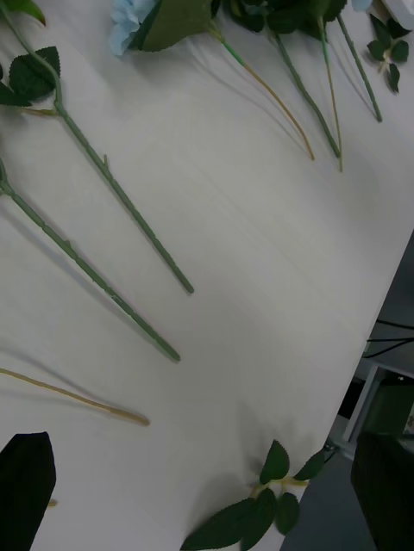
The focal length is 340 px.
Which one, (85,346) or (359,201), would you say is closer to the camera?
(85,346)

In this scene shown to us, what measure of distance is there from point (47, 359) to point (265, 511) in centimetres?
25.4

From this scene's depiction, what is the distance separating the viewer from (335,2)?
0.407 metres

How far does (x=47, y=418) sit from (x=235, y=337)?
182 mm

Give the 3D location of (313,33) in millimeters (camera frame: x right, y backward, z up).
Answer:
(145, -447, 325)

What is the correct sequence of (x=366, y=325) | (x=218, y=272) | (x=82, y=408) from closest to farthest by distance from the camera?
(x=82, y=408) → (x=218, y=272) → (x=366, y=325)

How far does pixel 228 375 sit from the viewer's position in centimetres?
33.6

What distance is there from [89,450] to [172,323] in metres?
0.124

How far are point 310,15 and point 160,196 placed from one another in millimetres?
293

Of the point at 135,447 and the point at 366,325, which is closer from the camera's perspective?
the point at 135,447

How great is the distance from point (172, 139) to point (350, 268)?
0.892 feet

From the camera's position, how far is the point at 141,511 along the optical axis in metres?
0.283

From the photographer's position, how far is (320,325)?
0.400 meters

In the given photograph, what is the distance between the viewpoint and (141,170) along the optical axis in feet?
1.044

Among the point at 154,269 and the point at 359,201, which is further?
the point at 359,201

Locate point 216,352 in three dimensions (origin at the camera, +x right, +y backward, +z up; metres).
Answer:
(0.012, -0.333, -0.076)

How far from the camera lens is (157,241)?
0.316 meters

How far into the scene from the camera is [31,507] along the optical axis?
0.092m

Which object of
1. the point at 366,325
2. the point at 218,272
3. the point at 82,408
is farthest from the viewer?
the point at 366,325

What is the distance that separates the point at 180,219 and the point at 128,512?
26.1 cm

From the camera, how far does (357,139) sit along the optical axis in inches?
18.58

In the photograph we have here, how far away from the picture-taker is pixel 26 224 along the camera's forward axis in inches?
10.57

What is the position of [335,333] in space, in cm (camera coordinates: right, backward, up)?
(15.9, -41.0, -7.1)
